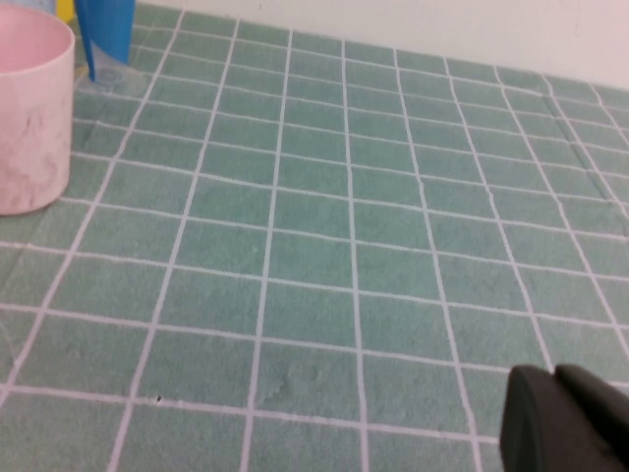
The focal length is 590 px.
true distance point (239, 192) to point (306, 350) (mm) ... 121
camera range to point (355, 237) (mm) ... 348
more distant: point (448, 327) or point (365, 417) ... point (448, 327)
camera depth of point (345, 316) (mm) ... 300
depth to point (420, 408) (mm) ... 268
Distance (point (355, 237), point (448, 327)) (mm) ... 76
